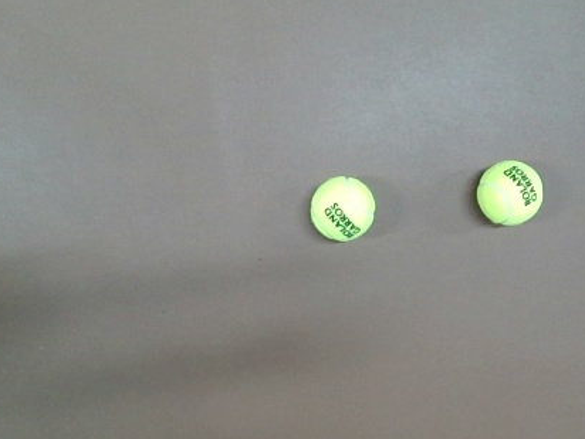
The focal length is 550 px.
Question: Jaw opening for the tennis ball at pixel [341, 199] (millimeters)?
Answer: Somewhere near 65 mm.

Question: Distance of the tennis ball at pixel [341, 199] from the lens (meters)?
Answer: Estimated at 0.561 m.

